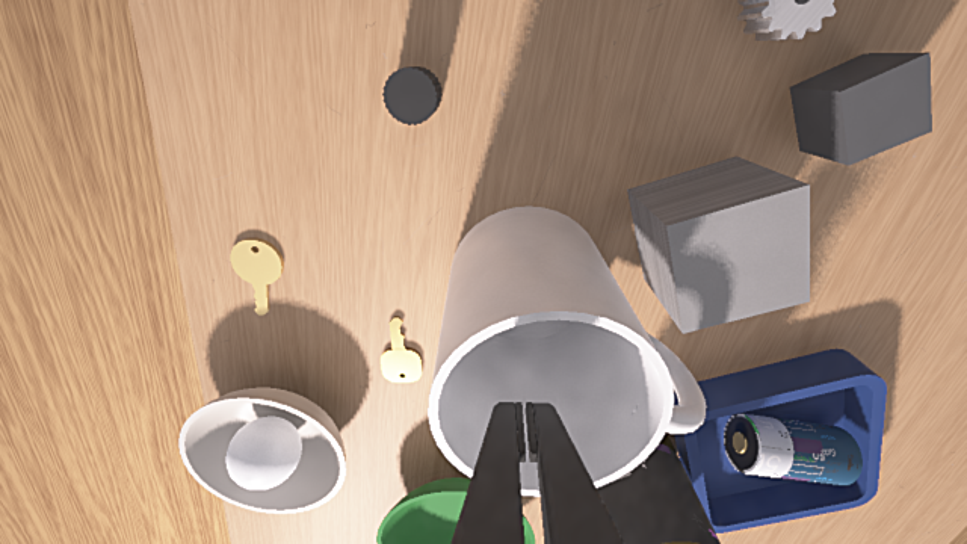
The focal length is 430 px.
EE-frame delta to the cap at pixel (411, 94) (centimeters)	left: 4.2, up: 7.9 and forward: 8.4
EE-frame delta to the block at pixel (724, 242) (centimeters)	right: 7.9, up: 2.9 and forward: 5.6
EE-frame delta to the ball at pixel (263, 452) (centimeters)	left: 13.4, down: 10.2 and forward: 6.3
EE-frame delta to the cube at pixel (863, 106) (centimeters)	right: 13.0, up: 7.5 and forward: 8.0
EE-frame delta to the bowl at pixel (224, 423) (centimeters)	left: 17.2, down: 10.9 and forward: 8.8
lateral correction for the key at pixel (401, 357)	left
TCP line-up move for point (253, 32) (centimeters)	left: 11.0 and up: 10.0
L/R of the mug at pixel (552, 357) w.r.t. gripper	right
